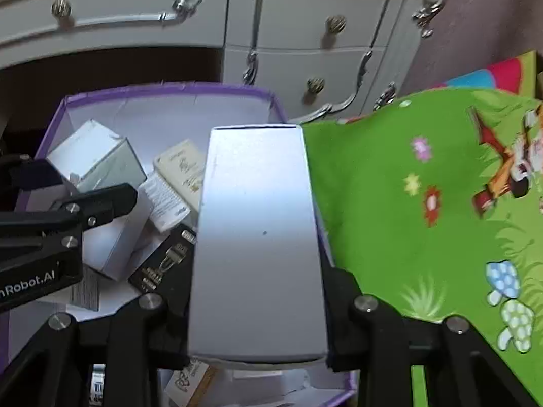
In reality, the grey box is 3.5 cm wide.
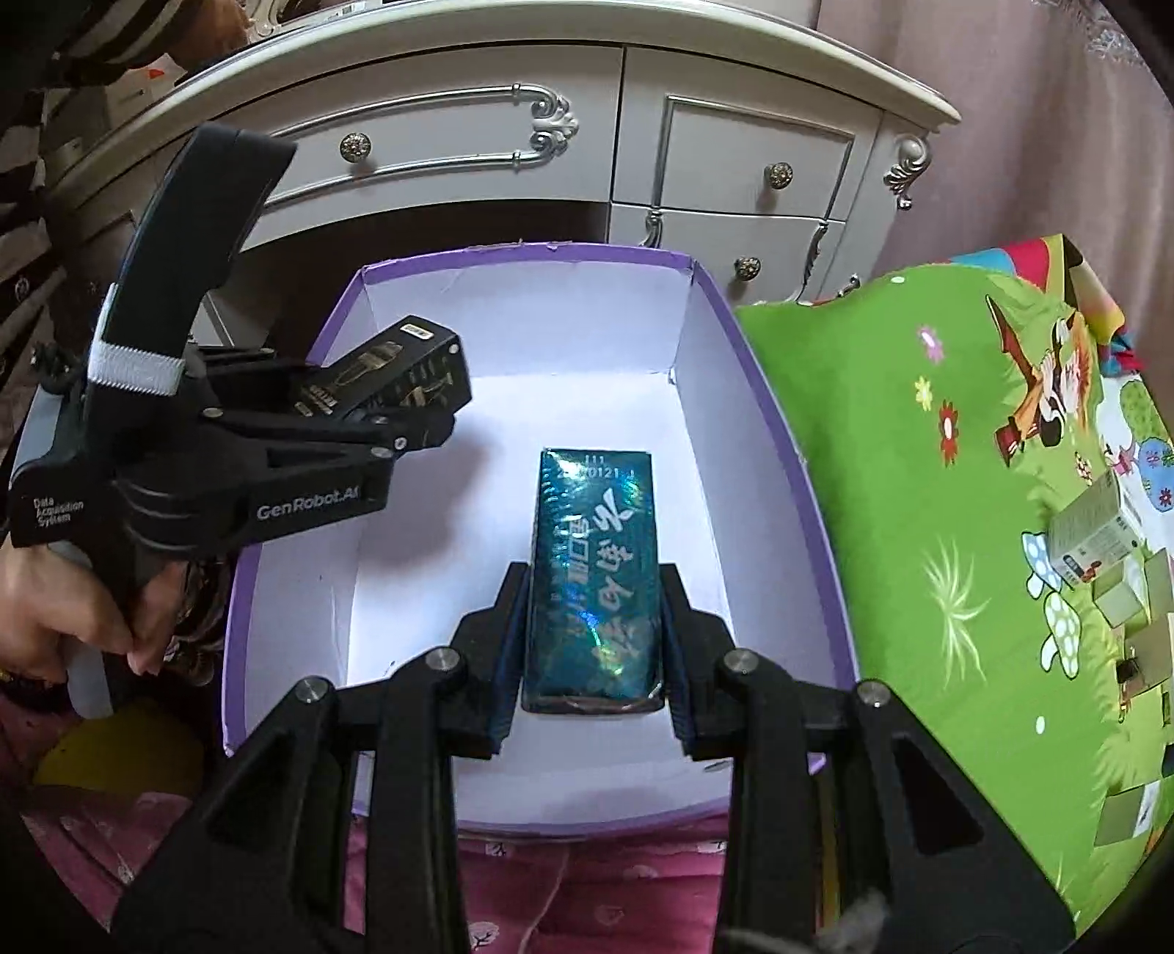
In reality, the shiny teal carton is 3.0 cm wide.
